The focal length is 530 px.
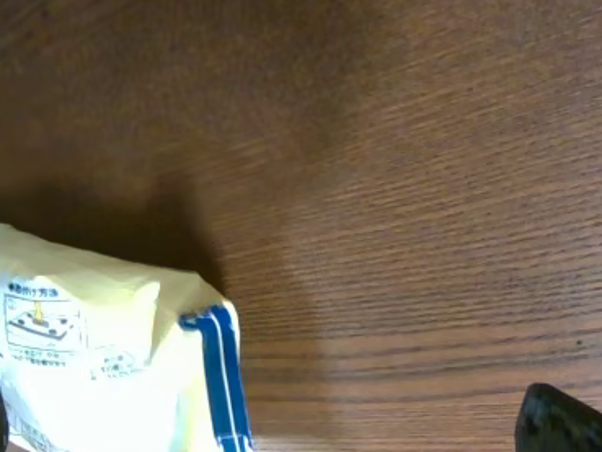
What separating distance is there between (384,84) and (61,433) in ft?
0.574

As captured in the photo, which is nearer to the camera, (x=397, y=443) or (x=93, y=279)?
(x=93, y=279)

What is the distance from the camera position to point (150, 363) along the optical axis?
0.587ft

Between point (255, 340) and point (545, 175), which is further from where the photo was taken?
point (255, 340)

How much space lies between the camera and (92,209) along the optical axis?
221mm

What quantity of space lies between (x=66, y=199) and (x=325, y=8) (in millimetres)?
138

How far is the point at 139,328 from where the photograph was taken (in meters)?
0.177

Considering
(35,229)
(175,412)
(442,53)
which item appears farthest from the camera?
(35,229)

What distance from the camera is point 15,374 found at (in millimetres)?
201

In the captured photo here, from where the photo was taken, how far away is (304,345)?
20.7cm

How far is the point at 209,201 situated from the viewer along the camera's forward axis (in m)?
0.199

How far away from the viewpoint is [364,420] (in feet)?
0.686

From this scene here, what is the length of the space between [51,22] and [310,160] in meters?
0.116

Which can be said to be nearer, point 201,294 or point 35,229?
point 201,294

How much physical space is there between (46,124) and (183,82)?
71 mm

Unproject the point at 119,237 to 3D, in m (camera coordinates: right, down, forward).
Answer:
(-0.077, 0.005, 0.220)

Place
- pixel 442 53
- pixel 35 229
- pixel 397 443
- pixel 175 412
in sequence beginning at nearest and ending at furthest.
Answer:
pixel 442 53 → pixel 175 412 → pixel 397 443 → pixel 35 229

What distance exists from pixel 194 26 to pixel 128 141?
5.3 centimetres

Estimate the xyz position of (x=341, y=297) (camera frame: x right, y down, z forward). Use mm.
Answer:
(14, 26, 194)

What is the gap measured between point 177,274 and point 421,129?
0.099m

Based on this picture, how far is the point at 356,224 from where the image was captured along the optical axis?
0.597 ft

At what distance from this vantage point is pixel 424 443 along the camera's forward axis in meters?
0.203

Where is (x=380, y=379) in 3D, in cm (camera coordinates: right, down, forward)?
(2.9, 5.7, 20.0)
